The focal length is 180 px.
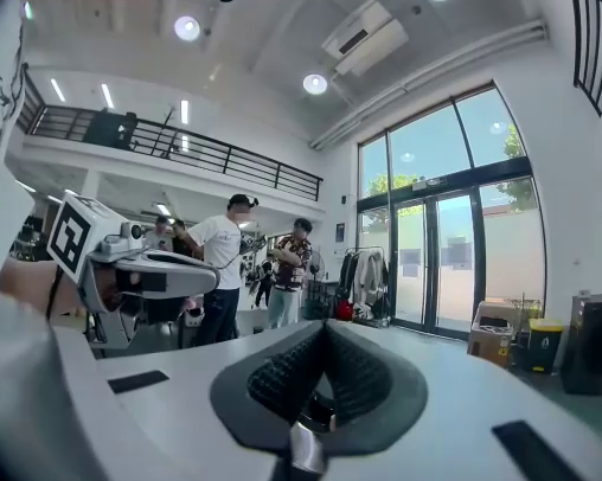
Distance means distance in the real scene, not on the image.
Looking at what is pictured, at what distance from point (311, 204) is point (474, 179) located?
4937mm

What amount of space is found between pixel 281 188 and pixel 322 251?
8.809 feet

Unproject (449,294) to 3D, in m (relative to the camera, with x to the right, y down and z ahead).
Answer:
(3.048, 1.166, 2.897)

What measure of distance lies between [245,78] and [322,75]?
2.581m

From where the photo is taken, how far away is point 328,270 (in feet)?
19.362

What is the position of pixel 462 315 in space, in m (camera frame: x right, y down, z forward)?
(3.168, 1.560, 2.578)

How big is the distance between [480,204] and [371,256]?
2.644 meters

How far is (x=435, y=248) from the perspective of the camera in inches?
129.77

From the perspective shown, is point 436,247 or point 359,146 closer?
point 436,247

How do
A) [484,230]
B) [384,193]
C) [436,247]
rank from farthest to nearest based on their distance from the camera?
[384,193]
[436,247]
[484,230]

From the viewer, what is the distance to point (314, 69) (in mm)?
4090

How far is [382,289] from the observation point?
3.918 metres

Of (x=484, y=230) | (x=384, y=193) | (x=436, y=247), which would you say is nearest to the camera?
(x=484, y=230)

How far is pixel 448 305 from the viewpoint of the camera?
2.886 metres

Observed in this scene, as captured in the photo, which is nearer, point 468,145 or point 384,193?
point 468,145

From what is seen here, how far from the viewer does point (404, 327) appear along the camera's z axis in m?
3.657

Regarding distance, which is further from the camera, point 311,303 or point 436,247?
point 311,303

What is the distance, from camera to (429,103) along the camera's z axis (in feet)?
10.337

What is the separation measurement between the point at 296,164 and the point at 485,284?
669.8cm

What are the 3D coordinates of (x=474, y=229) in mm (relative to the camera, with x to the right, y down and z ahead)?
(3354, -194, 2534)

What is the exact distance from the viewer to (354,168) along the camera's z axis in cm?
552.6

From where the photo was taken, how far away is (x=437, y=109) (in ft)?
10.164

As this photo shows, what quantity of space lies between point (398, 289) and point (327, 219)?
3.390m
